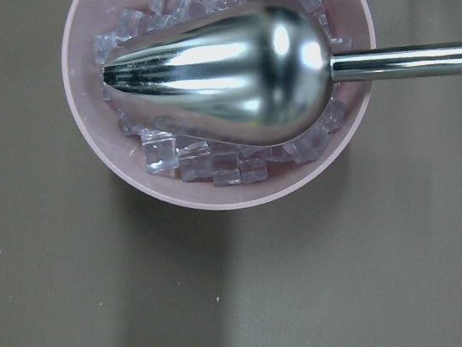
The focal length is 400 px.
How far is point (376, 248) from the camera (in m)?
0.345
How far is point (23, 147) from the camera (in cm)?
34.9
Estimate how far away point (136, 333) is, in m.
0.339
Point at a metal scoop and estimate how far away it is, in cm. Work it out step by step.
Position in the image: (244, 75)
Edge pixels: (285, 6), (319, 116)
Apparent size = sqrt((319 - 285)^2 + (116 - 6)^2) = 115 px
Actual size: about 6.9 cm
Depth = focal length * actual size / apparent size = 400 * 6.9 / 115 = 24.0 cm
